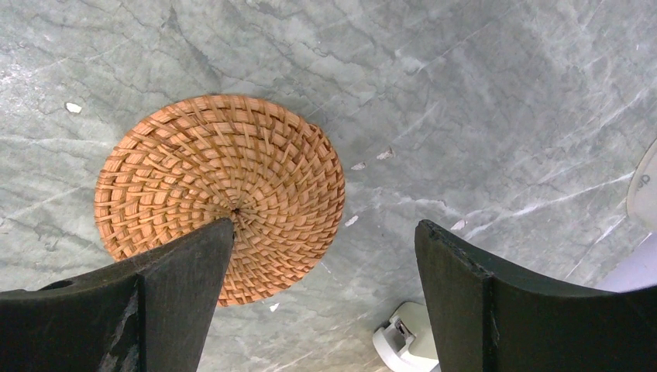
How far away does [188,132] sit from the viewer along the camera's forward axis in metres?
0.131

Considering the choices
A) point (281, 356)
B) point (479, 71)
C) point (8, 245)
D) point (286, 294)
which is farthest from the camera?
point (281, 356)

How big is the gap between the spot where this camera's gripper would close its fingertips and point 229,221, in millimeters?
41

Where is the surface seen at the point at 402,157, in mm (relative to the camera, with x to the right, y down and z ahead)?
(35, -14, 175)

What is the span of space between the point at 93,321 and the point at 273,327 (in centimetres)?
14.3

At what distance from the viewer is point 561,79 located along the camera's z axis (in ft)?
0.613

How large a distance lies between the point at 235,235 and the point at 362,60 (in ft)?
0.320

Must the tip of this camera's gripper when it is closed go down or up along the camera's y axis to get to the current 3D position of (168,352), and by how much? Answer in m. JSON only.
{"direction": "down", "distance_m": 0.030}

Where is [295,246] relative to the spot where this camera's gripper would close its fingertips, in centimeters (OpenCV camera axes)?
(-1.4, 1.2, 1.8)

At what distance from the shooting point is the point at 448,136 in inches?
7.02

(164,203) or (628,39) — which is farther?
(628,39)

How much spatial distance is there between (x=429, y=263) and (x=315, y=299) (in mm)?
95

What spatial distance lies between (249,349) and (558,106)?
0.231 meters

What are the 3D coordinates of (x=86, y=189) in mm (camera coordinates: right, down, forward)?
(-98, 2, 132)

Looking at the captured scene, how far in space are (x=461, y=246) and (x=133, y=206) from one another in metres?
0.126

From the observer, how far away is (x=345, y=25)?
13.7 centimetres

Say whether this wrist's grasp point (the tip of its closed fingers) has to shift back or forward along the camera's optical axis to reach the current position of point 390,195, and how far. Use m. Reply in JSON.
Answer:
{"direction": "forward", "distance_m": 0.034}

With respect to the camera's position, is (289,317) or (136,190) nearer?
(136,190)

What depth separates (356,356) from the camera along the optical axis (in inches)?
9.26

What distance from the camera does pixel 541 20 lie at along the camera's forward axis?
166 millimetres

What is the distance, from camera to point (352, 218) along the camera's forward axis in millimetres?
181

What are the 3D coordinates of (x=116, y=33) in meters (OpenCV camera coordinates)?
(-0.074, -0.051, 0.114)

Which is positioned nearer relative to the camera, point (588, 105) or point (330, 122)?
point (330, 122)

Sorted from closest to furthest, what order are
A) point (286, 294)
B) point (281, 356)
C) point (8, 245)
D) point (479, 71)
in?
1. point (8, 245)
2. point (479, 71)
3. point (286, 294)
4. point (281, 356)

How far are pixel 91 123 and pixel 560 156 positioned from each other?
0.829ft

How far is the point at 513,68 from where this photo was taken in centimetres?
17.3

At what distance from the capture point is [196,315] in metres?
0.115
